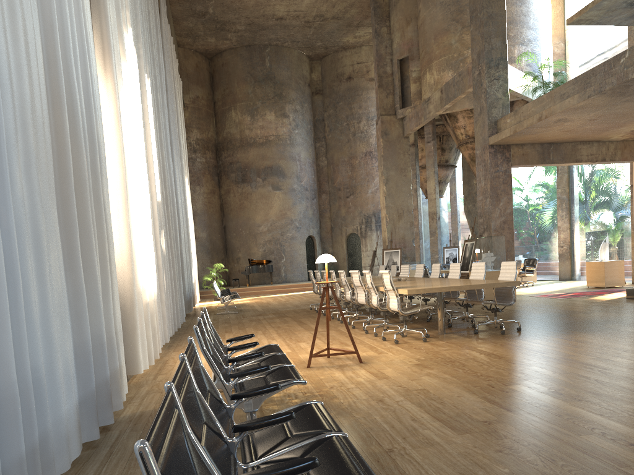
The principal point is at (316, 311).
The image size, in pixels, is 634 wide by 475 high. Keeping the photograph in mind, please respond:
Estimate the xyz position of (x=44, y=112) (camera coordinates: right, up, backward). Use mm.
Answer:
(-1661, 1212, -3314)

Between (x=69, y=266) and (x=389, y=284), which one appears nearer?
(x=69, y=266)

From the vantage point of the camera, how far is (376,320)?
937 centimetres

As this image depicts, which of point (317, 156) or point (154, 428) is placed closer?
point (154, 428)

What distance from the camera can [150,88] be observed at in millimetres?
9113

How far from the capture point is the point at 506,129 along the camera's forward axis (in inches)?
504

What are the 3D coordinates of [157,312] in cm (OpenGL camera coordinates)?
(-220, -2, -751)

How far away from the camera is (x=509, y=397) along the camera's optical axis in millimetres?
4372

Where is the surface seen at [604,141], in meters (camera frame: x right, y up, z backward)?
(7.50, 4.42, -14.20)

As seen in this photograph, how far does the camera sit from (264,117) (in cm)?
2575

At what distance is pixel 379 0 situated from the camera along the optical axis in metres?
19.9

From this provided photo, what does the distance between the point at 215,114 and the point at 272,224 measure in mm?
6385

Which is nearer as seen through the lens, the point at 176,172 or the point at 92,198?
the point at 92,198

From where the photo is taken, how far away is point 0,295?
233 centimetres

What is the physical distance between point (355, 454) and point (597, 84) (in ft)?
33.0

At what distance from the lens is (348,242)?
27996mm

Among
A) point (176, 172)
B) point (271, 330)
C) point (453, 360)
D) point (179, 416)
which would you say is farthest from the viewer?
point (176, 172)

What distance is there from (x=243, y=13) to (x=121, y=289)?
796 inches

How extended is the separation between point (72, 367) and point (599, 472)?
10.2 ft

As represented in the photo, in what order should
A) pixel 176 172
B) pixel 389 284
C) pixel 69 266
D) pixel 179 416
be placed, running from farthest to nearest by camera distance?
1. pixel 176 172
2. pixel 389 284
3. pixel 69 266
4. pixel 179 416

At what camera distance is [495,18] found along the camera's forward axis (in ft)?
44.1

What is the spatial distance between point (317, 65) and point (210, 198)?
8.93 m

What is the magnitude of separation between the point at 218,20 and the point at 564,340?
21.4 metres
